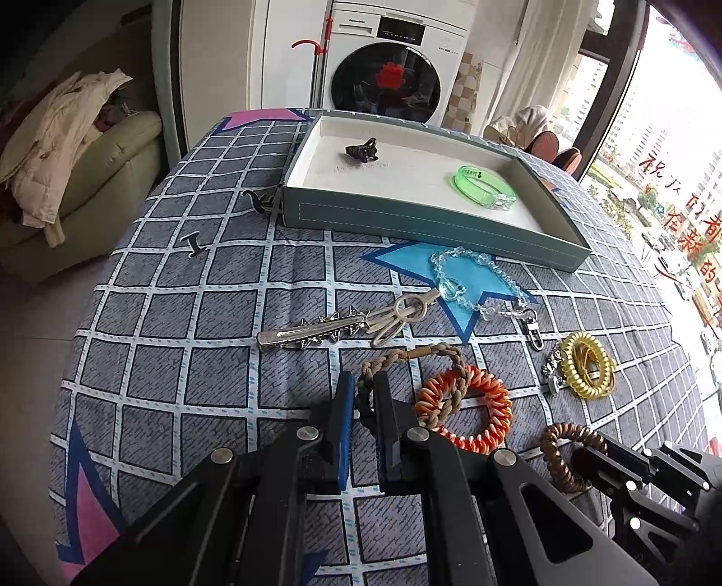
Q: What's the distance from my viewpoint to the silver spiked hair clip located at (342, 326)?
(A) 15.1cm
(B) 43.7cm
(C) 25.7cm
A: (A)
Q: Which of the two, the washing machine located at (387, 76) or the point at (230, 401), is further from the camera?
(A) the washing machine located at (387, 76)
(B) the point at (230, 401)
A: (A)
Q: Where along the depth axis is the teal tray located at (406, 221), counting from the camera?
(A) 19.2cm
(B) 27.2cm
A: (A)
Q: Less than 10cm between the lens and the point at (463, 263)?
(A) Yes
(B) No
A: (B)
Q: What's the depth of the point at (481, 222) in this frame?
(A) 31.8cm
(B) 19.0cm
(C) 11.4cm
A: (B)
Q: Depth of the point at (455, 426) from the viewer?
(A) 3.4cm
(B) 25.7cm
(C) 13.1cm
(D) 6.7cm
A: (C)
